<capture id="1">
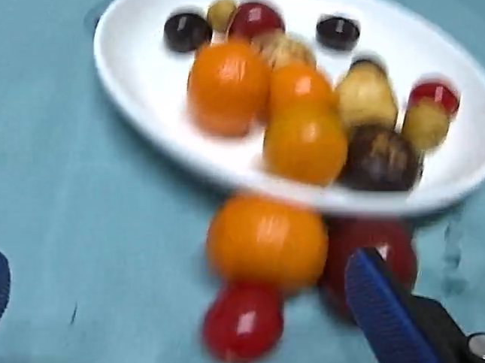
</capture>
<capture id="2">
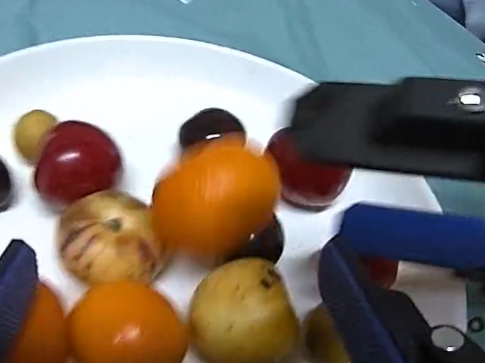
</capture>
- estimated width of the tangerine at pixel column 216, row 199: 5 cm
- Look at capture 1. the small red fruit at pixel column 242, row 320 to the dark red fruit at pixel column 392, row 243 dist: 6 cm
